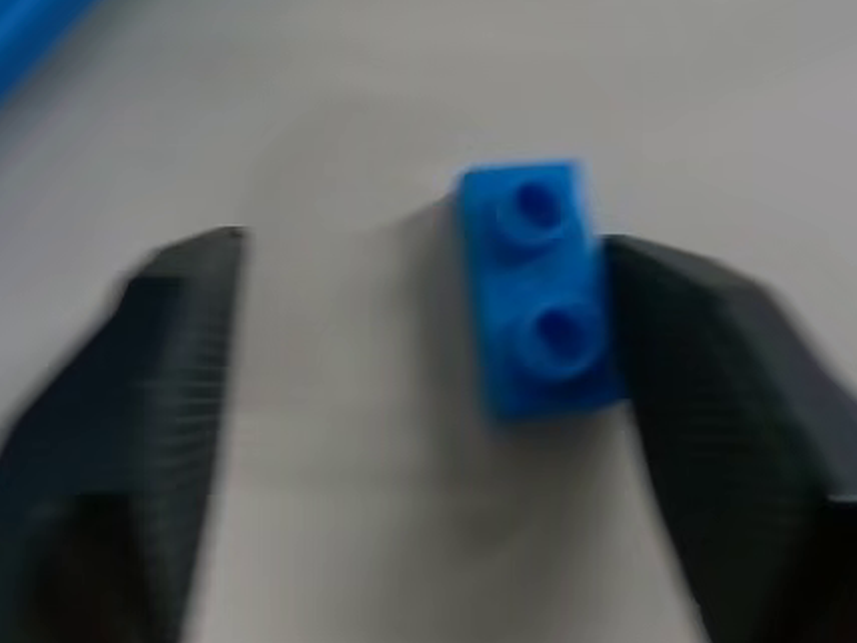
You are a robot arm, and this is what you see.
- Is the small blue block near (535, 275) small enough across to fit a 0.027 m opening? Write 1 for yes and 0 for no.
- 1
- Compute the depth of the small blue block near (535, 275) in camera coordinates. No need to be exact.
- Approximately 9 cm.
